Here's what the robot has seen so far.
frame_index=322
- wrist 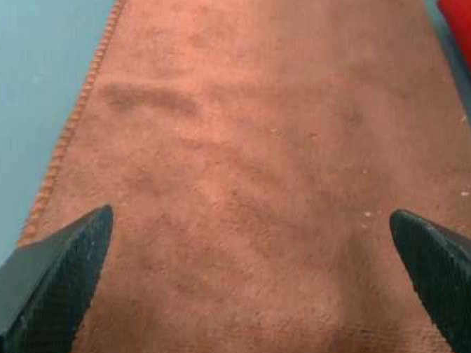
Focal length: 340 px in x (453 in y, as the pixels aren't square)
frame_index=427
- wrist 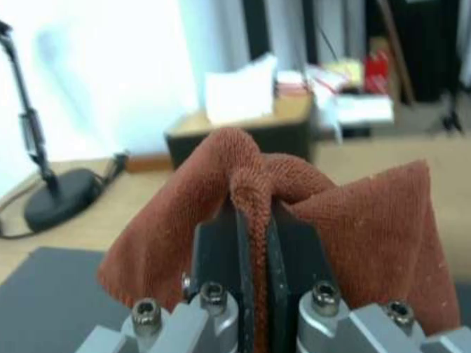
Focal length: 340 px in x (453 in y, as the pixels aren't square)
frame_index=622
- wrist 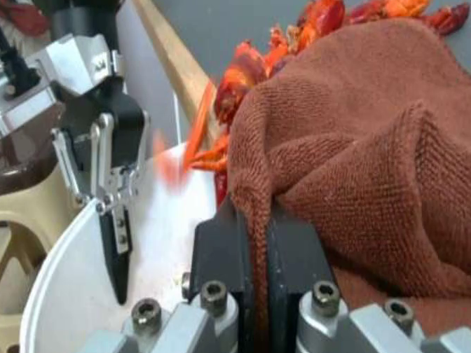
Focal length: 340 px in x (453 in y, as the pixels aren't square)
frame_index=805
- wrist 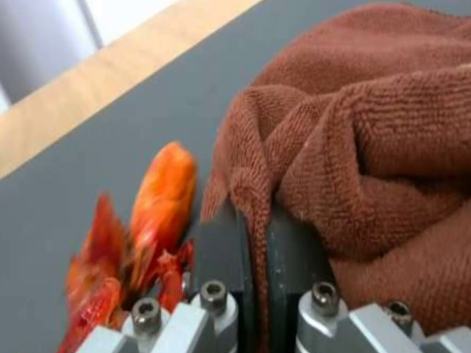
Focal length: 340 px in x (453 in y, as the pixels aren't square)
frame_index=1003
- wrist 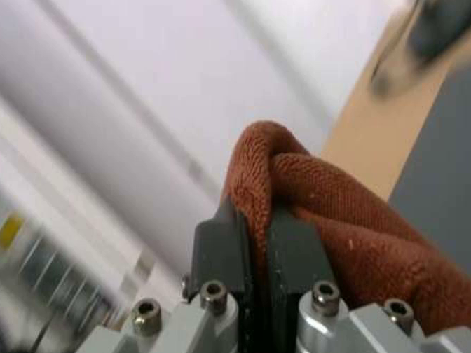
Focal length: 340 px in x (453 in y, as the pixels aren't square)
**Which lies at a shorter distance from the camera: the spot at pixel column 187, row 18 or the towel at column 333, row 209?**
towel at column 333, row 209

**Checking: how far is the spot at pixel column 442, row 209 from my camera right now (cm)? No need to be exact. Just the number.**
39

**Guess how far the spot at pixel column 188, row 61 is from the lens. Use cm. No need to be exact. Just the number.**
113

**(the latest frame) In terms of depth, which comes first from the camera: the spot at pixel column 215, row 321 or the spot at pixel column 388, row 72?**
spot at pixel column 215, row 321

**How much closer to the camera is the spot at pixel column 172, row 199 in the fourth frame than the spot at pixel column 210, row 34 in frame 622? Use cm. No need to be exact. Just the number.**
18

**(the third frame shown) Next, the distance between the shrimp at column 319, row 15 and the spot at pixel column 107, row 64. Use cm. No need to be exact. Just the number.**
16

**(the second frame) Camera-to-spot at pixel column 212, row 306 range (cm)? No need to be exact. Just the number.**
9

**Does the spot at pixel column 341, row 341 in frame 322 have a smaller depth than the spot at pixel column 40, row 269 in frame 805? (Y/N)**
Y

